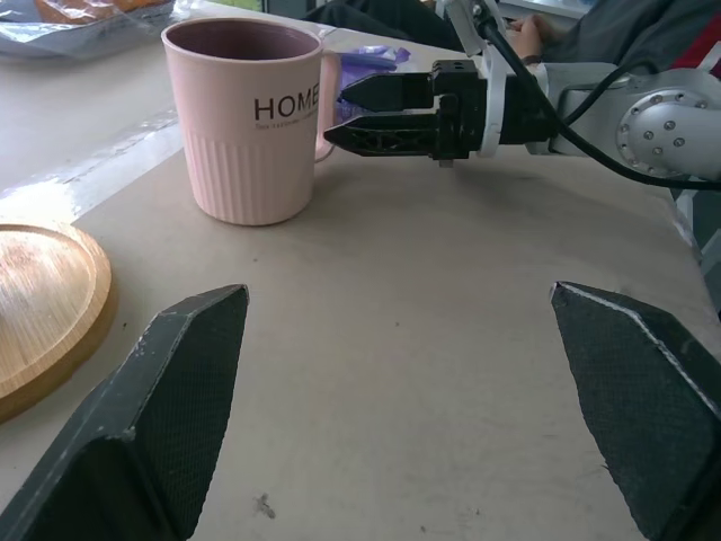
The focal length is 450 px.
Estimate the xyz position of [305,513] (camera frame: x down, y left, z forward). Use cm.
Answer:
(8.3, 1.9, 15.1)

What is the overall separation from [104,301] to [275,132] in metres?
0.118

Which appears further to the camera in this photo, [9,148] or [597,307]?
[9,148]

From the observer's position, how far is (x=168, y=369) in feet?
0.211

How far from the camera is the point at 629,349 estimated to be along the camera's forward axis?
0.245 ft

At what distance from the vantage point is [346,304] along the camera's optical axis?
22.7 centimetres

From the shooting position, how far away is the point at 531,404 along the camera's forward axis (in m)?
0.193

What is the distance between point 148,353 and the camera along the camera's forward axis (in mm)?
67

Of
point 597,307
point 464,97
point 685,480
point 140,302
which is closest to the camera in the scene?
point 685,480

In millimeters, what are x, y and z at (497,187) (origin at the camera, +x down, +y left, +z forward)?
(-63, -102, 331)

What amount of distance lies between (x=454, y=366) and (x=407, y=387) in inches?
1.02

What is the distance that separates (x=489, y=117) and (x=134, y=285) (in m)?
0.222

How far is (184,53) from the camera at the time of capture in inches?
8.07

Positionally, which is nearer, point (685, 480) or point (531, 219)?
point (685, 480)

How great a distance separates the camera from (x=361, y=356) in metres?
0.204

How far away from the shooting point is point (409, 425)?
180mm

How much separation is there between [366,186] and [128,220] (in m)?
0.153

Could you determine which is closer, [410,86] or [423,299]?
[423,299]

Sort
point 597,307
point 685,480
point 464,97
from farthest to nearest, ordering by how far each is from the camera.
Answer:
1. point 464,97
2. point 597,307
3. point 685,480

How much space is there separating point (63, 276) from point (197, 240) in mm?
69

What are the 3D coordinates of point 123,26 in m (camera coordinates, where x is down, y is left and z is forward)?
(-0.249, 0.240, 0.444)

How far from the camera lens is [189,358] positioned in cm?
7.1

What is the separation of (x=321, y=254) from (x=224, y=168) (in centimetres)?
7.1
